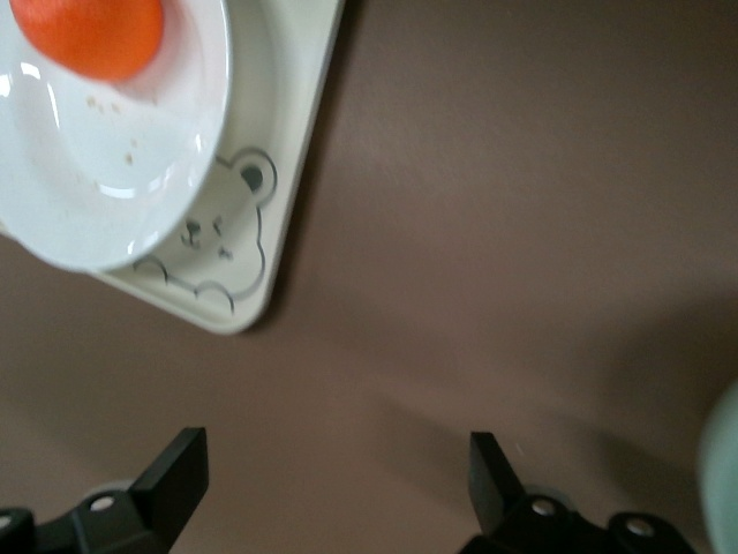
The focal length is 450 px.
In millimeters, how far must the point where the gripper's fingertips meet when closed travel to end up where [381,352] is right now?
91

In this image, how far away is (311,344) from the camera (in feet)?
0.874

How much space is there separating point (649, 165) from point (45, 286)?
0.411 meters

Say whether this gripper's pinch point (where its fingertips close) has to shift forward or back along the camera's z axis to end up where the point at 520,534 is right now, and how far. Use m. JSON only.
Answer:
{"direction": "back", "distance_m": 0.069}

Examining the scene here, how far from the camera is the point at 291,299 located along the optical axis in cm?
26.9

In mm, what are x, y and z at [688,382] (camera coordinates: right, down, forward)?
(142, 46, 197)

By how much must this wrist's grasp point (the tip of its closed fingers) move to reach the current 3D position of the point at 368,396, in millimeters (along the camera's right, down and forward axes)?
(9, 8, 92)

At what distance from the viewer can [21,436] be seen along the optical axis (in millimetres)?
370

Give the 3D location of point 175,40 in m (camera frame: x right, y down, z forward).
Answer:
(-0.122, -0.147, 0.274)

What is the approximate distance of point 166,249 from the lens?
29.5 cm

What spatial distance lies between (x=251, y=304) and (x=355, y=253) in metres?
0.075

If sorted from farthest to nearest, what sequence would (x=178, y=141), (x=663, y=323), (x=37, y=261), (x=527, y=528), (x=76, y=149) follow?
(x=37, y=261) → (x=76, y=149) → (x=178, y=141) → (x=663, y=323) → (x=527, y=528)

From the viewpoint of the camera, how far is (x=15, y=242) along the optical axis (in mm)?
353

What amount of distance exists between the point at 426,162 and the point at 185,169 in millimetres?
145

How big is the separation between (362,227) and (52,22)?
0.195 m

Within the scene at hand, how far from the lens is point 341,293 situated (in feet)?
0.842

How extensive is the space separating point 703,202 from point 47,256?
382 mm

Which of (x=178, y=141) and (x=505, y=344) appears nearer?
(x=505, y=344)

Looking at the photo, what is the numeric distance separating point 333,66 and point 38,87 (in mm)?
235

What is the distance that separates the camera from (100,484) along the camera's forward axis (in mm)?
342

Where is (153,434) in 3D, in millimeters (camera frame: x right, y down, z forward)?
(-157, 112, 319)

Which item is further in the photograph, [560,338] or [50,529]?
[560,338]

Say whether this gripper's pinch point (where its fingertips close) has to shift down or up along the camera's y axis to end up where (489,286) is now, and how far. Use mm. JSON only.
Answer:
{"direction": "up", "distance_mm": 56}

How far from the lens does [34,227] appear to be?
0.313 meters

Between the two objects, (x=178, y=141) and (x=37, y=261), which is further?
(x=37, y=261)

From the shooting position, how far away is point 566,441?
220mm

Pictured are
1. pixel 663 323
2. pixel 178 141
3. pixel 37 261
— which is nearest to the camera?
pixel 663 323
